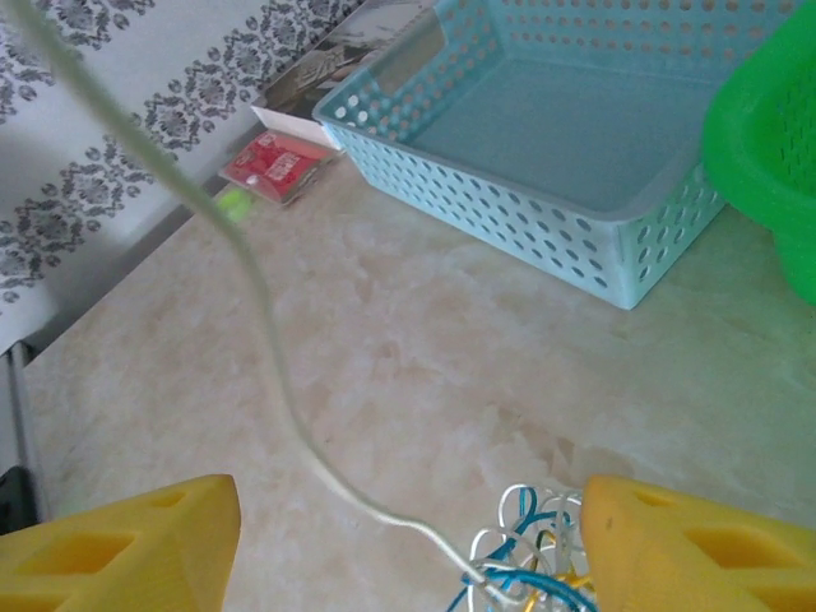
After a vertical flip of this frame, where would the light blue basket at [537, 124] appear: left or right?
right
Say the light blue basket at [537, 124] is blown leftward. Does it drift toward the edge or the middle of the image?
the middle
